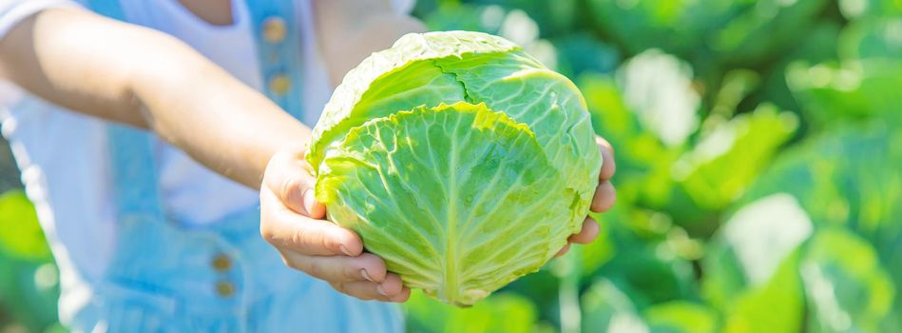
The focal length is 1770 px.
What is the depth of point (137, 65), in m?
1.105
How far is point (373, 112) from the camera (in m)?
1.033
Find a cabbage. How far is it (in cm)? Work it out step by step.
Pixel: (455, 160)
Edge pixels: (316, 126), (589, 197)
Size in pixels = √((589 − 316)² + (197 − 126)²) = 282 px
Physical size ≈ 16.5 cm
Distance = focal length × physical size ÷ size in pixels = 1770 × 16.5 ÷ 282 = 103.6 cm
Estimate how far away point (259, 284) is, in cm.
130.2
